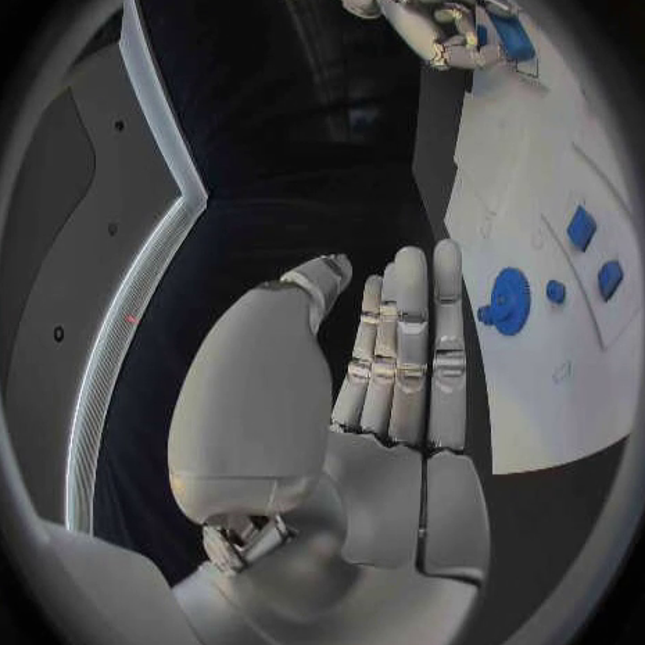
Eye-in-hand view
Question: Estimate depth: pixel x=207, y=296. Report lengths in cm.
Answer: 96.7 centimetres

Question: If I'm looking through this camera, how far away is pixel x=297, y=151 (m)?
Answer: 1.035 metres

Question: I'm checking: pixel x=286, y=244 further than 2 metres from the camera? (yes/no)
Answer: no

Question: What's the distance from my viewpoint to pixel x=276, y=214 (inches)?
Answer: 43.0 inches

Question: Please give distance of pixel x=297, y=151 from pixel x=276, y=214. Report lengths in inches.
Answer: 14.7 inches

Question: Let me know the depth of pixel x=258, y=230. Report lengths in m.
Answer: 1.075 metres

